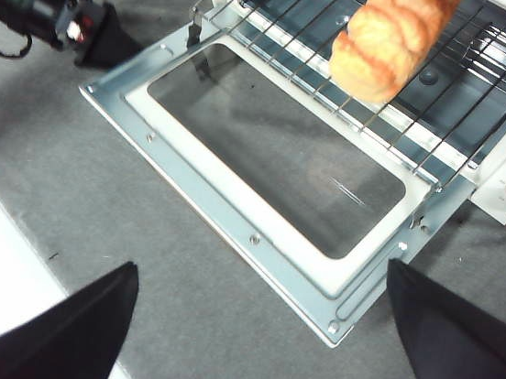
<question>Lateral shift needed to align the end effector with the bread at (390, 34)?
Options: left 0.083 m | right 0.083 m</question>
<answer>right 0.083 m</answer>
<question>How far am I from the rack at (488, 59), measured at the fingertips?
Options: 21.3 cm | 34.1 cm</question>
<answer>34.1 cm</answer>
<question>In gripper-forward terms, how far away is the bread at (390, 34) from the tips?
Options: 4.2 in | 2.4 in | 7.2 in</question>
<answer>7.2 in</answer>
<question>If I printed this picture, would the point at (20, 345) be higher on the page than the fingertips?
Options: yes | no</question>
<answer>no</answer>
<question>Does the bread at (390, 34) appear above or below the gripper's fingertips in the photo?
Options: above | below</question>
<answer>above</answer>
